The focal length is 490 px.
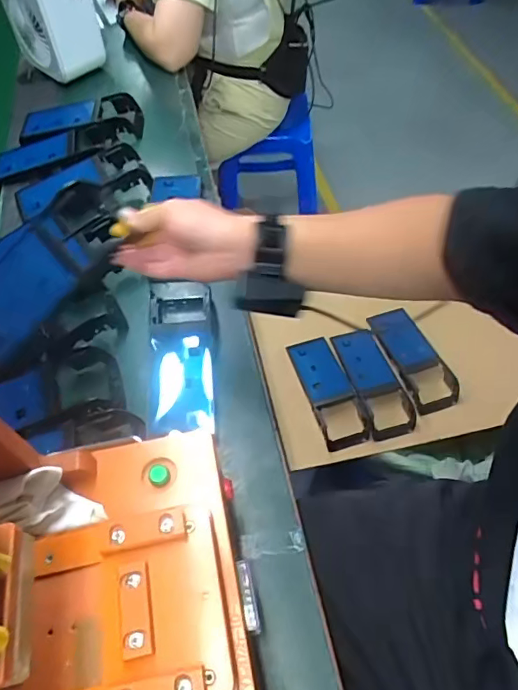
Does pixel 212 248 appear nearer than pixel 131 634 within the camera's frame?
No

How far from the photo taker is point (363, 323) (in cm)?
94.7

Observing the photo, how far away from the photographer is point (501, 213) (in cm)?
39.6

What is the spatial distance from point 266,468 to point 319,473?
0.289 metres

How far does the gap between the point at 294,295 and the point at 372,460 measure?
0.457 m

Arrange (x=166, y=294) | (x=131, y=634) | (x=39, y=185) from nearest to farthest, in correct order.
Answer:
(x=131, y=634)
(x=166, y=294)
(x=39, y=185)

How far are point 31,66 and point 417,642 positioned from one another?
1.311 meters

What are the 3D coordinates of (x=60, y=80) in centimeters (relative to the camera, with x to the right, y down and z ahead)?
(-43.9, -58.6, 108.1)

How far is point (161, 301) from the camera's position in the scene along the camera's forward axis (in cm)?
65.8

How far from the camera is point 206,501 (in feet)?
1.320

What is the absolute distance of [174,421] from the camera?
1.789 ft

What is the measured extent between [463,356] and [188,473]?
1.977 ft

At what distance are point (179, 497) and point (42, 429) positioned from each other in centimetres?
22.0

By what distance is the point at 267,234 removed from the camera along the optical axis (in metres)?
0.458

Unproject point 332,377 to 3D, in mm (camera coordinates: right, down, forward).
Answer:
(129, 58, 858)

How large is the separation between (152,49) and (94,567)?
1.331 m

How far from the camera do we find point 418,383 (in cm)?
87.1

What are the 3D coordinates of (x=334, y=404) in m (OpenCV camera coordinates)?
(0.130, 0.102, 0.839)

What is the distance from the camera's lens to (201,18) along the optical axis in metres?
1.113

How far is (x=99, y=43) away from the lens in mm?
1103

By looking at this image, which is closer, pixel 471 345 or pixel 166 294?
pixel 166 294

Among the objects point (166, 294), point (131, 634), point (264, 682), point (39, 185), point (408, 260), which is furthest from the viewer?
point (39, 185)

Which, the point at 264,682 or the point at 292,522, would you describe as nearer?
the point at 264,682
